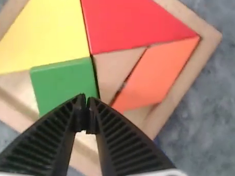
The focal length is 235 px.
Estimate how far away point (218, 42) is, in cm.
15.1
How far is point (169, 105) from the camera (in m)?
0.15
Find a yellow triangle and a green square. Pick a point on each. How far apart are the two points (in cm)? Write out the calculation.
Yellow triangle: pixel (41, 39), depth ≈ 14.3 cm
Green square: pixel (62, 83), depth ≈ 14.3 cm
Gap across the image ≈ 3.0 cm
Depth gap = 14.3 - 14.3 = 0.0 cm
Straight-line distance = √(gap across the image² + depth gap²) = √(3.0² + 0.0²) = 3.0 cm
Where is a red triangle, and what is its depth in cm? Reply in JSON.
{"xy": [119, 13], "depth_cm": 14.5}
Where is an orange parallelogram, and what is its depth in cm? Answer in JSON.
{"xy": [155, 70], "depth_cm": 14.8}
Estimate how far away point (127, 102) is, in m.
0.15
